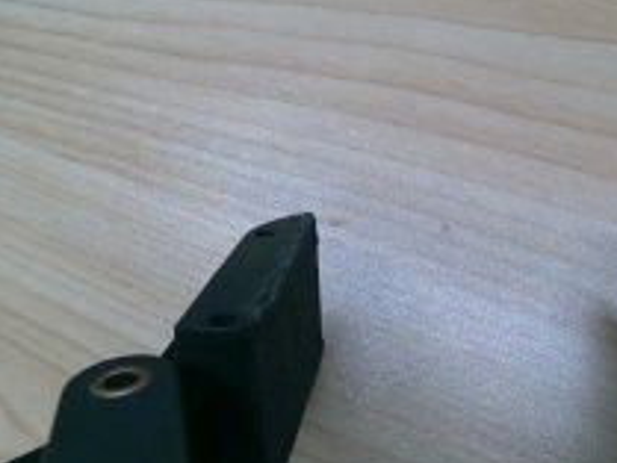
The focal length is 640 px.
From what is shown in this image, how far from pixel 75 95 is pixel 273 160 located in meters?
0.047

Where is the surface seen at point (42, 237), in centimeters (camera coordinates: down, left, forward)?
(0.1, 4.8, 12.8)

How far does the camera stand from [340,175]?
12.5cm

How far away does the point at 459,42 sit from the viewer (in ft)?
0.456

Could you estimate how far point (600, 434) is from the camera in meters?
0.093

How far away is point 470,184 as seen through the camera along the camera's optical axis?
0.120 metres

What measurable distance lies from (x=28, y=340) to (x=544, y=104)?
10.5 centimetres

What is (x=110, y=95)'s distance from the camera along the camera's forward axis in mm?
145

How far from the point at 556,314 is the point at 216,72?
0.088 m

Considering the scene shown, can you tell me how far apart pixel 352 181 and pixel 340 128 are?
1.3 centimetres

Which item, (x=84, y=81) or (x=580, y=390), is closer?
(x=580, y=390)

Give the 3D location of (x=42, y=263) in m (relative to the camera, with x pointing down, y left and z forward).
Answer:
(0.006, 0.047, 0.125)

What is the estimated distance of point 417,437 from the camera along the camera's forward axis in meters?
0.098

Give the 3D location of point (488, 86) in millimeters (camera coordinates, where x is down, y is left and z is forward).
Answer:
(-31, -38, 132)

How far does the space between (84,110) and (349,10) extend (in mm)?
61

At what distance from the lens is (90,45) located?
15.4cm

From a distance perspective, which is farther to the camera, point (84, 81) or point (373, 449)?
point (84, 81)

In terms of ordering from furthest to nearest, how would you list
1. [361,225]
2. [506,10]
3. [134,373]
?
[506,10]
[361,225]
[134,373]

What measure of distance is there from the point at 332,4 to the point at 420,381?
92 millimetres

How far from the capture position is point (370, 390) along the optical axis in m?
0.103

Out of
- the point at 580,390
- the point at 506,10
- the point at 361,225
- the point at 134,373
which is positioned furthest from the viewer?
the point at 506,10

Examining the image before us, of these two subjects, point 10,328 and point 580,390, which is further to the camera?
point 10,328

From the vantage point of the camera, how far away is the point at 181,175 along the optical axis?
131 mm
